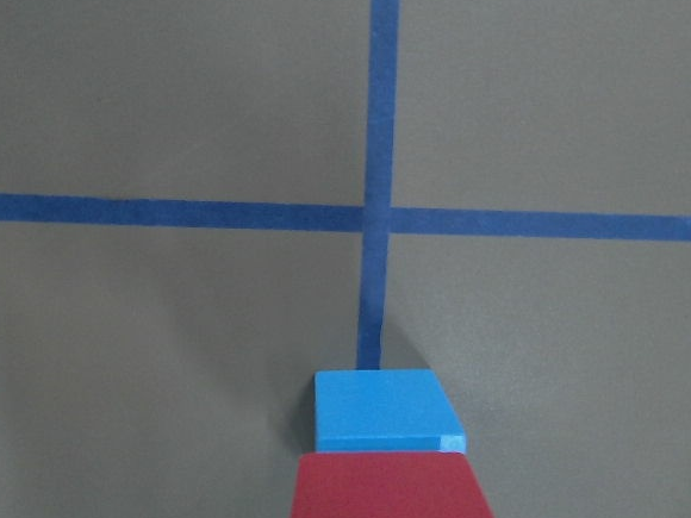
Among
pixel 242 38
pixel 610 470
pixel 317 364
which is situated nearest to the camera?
pixel 242 38

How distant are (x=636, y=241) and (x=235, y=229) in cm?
15.7

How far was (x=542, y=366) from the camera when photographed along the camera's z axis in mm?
229

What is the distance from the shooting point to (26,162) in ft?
0.645

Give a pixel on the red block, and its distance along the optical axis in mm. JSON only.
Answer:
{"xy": [390, 495], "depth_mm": 142}

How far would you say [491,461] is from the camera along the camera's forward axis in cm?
23.9

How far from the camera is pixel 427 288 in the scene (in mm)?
218

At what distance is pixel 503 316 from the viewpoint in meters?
0.223

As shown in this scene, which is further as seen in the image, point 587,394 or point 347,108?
point 587,394

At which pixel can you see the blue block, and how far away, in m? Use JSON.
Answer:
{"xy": [383, 410], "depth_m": 0.192}

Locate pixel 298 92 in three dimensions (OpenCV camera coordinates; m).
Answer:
(-0.017, -0.059, 0.197)

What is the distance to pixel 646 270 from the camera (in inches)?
8.74

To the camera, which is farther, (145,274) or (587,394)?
(587,394)

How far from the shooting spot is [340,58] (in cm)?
19.5

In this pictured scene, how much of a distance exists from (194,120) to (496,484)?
0.195 metres

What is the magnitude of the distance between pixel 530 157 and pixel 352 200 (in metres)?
0.069

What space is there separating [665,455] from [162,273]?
0.751 feet

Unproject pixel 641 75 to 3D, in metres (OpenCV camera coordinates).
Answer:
(0.109, -0.068, 0.203)

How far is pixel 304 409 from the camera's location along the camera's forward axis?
227 millimetres
